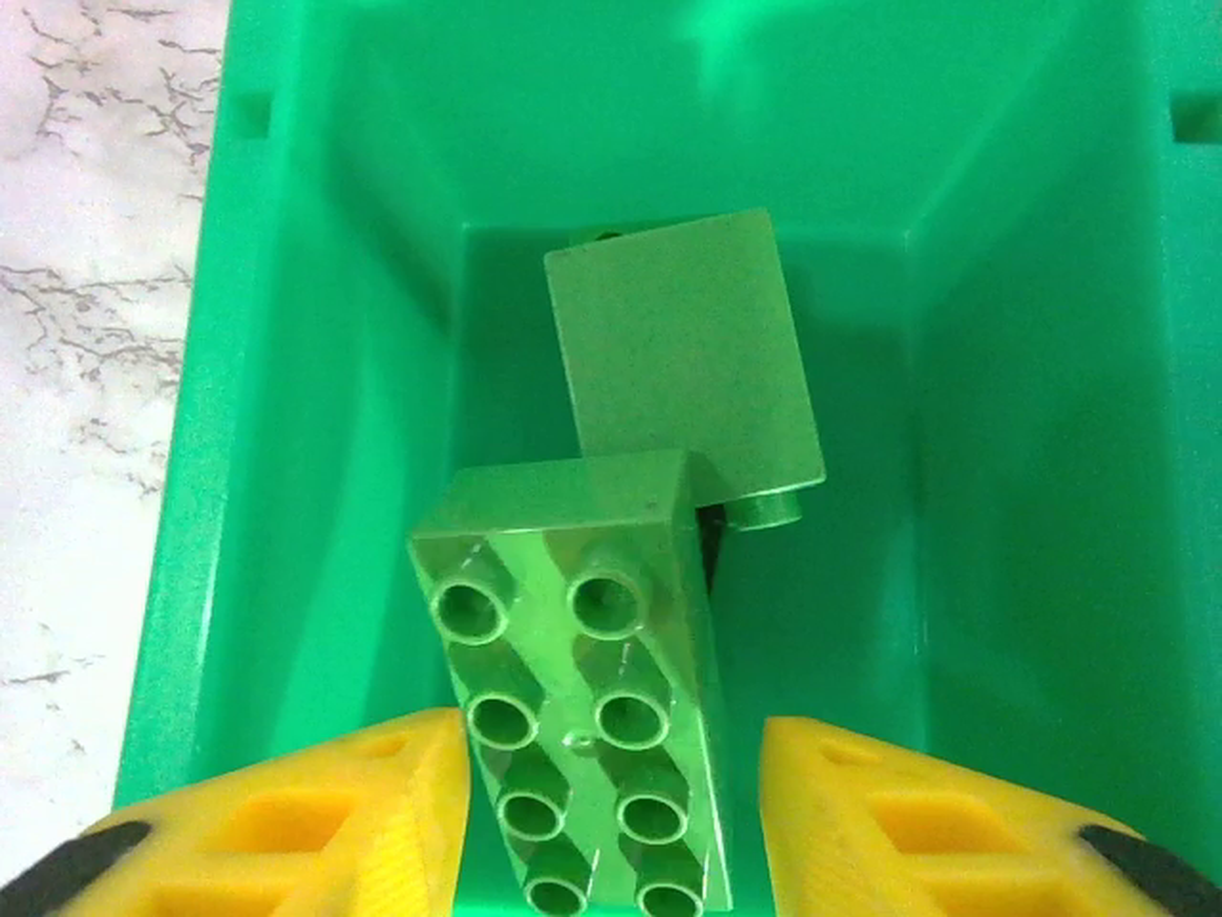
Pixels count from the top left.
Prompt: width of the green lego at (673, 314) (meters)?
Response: 0.031 metres

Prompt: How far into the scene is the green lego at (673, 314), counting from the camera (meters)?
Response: Looks like 0.102 metres.

